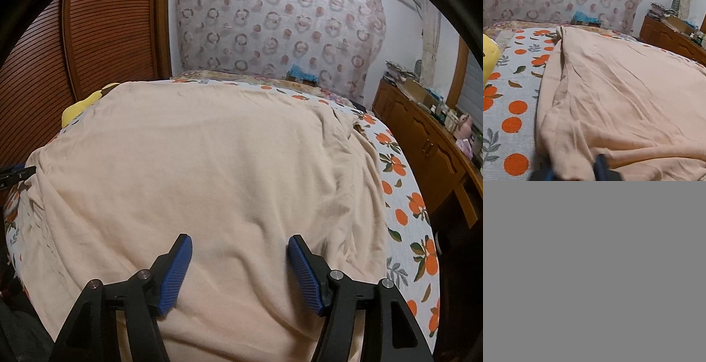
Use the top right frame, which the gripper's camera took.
The range from the camera to the peach-coloured garment at x=631, y=101 is 17.1 centimeters.
Measured from the camera, the orange-fruit patterned sheet at x=513, y=107 is 14.1 centimeters away.
The orange-fruit patterned sheet at x=513, y=107 and the peach-coloured garment at x=631, y=101 are 12.3 centimeters apart.
The difference in camera distance, the point at x=627, y=11 minus the point at x=696, y=108, is 169.2 centimeters.
